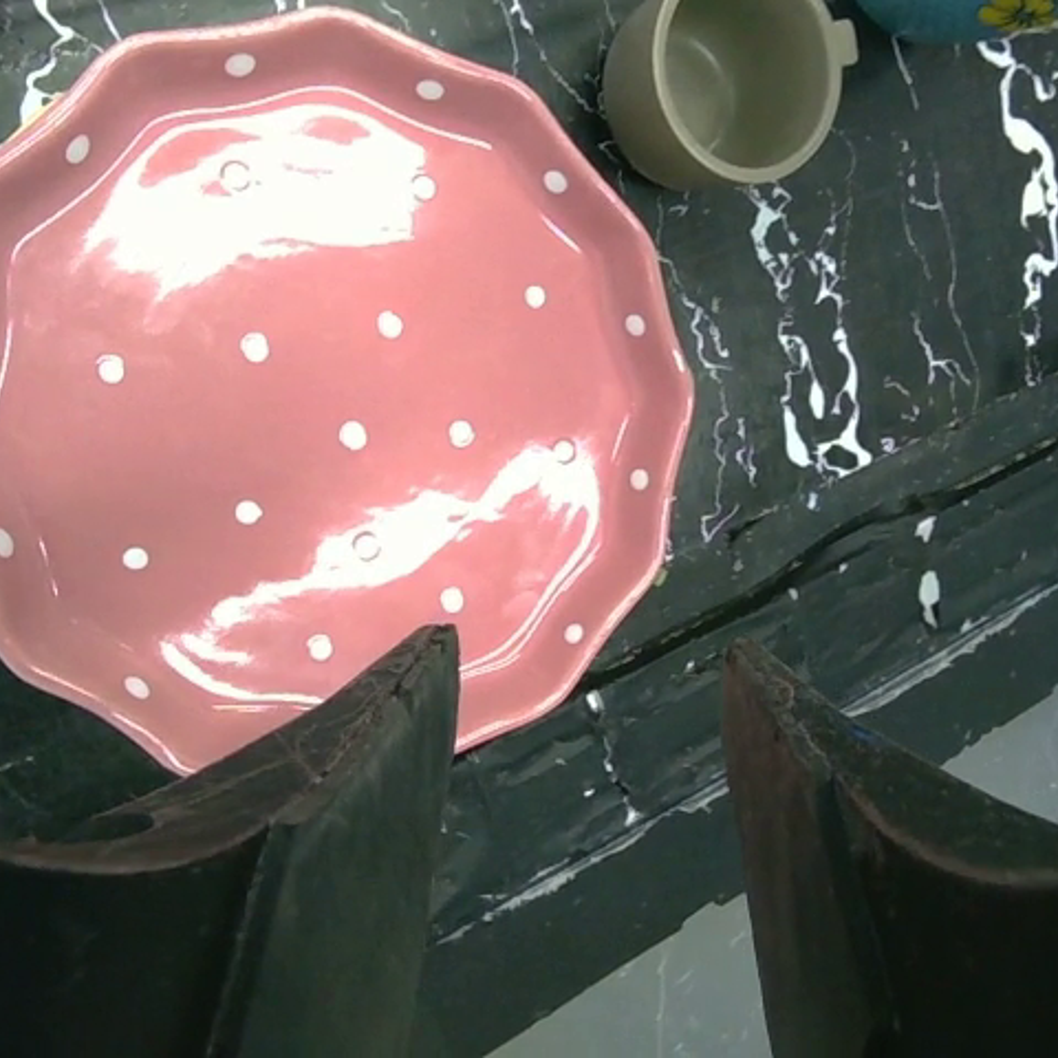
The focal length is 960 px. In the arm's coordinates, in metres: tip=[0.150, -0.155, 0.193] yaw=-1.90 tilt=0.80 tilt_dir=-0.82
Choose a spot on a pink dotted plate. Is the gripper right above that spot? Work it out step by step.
Pink dotted plate: at (303, 397)
Going straight down, the gripper lands at: (384, 519)
Error right in the image: about -0.020 m
Error up in the image: about 0.034 m
Image right, in the arm's axes = (cos(yaw), sin(yaw)) = (cos(-1.90), sin(-1.90)) = (-0.323, -0.946)
Image up, in the arm's axes = (-sin(yaw), cos(yaw)) = (0.946, -0.323)
Move = error right * image right + error up * image up = -0.020 * (-0.323, -0.946) + 0.034 * (0.946, -0.323) = (0.039, 0.008) m
Goal = tip + move = (0.150, -0.155) + (0.039, 0.008) = (0.189, -0.147) m
Distance to move = sqrt(0.039^2 + 0.008^2) = 0.040 m
Lined up (within 0.02 m)? 0.040 >= 0.02, so no
